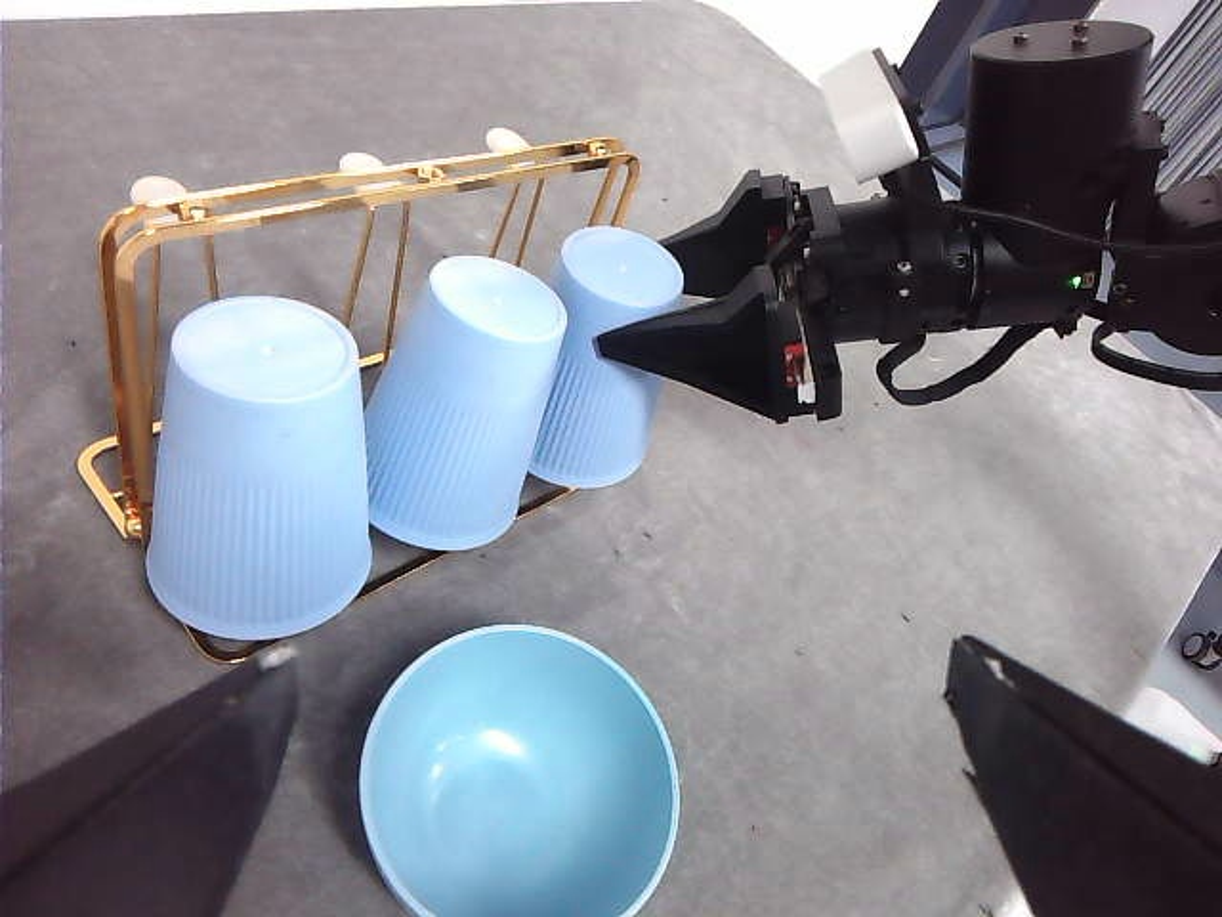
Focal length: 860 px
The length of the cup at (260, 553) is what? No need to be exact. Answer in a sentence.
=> It measures roughly 0.13 m.
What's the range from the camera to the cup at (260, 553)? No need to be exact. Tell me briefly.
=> Somewhere near 0.31 m.
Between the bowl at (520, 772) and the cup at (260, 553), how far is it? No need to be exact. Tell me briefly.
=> About 0.14 m, straight-line.
